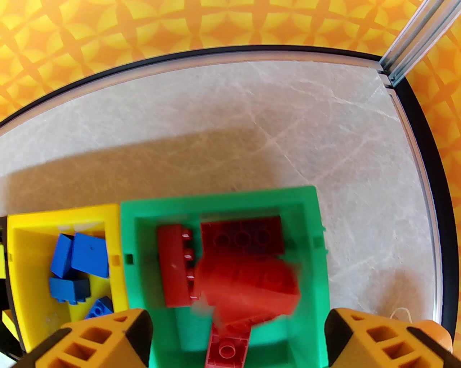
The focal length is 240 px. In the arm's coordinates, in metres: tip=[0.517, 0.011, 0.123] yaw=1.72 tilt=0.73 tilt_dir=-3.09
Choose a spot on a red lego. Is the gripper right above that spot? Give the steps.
Red lego: pixel (255, 237)
Spot straight below the gripper: (228, 294)
Gap right in the image: about 0.023 m
Gap up in the image: about 0.042 m
Image right, in the arm's axes = (cos(yaw), sin(yaw)) = (cos(1.72), sin(1.72)) = (-0.149, 0.989)
Image up, in the arm's axes = (-sin(yaw), cos(yaw)) = (-0.989, -0.149)
Move = gap right * image right + gap up * image up = 0.023 * (-0.149, 0.989) + 0.042 * (-0.989, -0.149) = (-0.045, 0.016) m
Goal = tip + move = (0.517, 0.011) + (-0.045, 0.016) = (0.472, 0.027) m
Length of the move = sqrt((-0.045)^2 + 0.016^2) = 0.048 m
Lined up (within 0.02 m)? 0.048 >= 0.02, so no
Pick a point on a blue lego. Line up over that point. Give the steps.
Blue lego: pixel (90, 258)
Spot straight below the gripper: (228, 294)
Gap right in the image: about -0.113 m
Gap up in the image: about 0.020 m
Image right, in the arm's axes = (cos(yaw), sin(yaw)) = (cos(1.72), sin(1.72)) = (-0.149, 0.989)
Image up, in the arm's axes = (-sin(yaw), cos(yaw)) = (-0.989, -0.149)
Move = gap right * image right + gap up * image up = -0.113 * (-0.149, 0.989) + 0.020 * (-0.989, -0.149) = (-0.003, -0.115) m
Goal = tip + move = (0.517, 0.011) + (-0.003, -0.115) = (0.514, -0.104) m
Length of the move = sqrt((-0.003)^2 + (-0.115)^2) = 0.115 m
Lined up before moving (within 0.02 m)? 0.115 >= 0.02, so no
